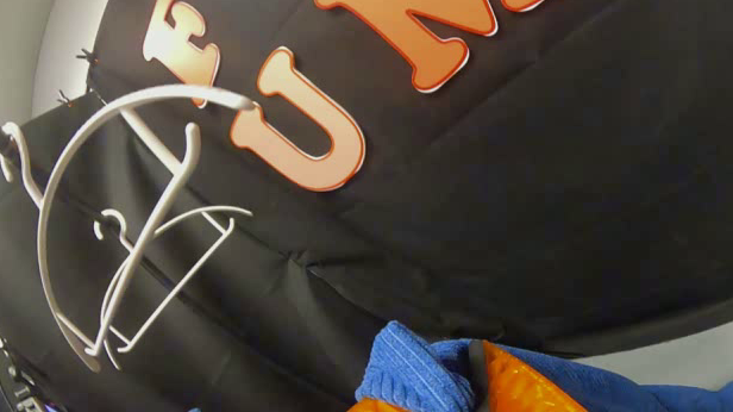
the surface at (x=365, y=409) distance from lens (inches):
4.0
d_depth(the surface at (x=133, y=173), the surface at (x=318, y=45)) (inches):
12.9
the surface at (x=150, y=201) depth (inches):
36.6
